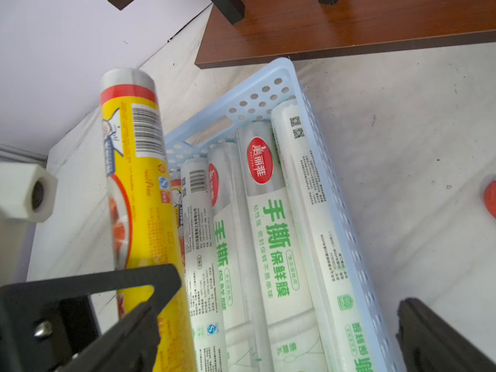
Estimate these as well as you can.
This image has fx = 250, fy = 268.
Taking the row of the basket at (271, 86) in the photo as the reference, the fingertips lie below it.
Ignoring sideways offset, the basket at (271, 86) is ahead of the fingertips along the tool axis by 209 millimetres.
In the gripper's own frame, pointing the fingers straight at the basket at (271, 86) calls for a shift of 7 millimetres to the left and 42 millimetres up.
